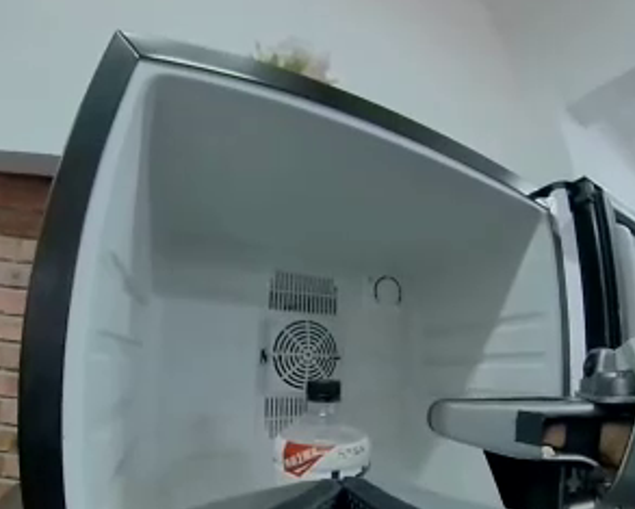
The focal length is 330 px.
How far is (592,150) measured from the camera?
1217mm

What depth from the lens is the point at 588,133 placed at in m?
1.25

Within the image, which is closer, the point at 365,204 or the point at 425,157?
the point at 425,157

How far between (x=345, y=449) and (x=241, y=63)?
0.913ft

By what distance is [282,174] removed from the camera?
26.8 cm

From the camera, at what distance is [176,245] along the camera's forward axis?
0.36 meters

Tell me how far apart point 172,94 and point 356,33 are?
1100 mm

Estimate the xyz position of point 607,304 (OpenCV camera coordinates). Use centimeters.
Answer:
(27.0, 3.7, 23.8)

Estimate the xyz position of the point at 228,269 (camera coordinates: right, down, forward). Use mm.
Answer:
(-103, 16, 377)

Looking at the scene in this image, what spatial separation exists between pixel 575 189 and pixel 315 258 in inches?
12.21

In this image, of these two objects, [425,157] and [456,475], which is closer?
[425,157]

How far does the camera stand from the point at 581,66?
113.8 cm

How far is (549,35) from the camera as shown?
1.29 metres

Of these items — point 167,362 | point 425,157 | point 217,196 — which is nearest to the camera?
point 425,157

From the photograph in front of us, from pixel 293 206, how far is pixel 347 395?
0.24 metres

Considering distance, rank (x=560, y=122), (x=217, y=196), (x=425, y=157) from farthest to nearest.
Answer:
(x=560, y=122) → (x=217, y=196) → (x=425, y=157)

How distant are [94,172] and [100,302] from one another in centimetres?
6.5

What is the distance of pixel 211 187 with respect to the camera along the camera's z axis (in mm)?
278

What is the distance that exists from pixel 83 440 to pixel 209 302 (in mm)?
243

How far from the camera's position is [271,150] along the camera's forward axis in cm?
24.2

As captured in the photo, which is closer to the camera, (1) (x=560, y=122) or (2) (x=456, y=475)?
(2) (x=456, y=475)

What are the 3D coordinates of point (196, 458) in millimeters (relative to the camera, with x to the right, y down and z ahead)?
(-136, 214, 301)

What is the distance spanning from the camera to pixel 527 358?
28.7cm
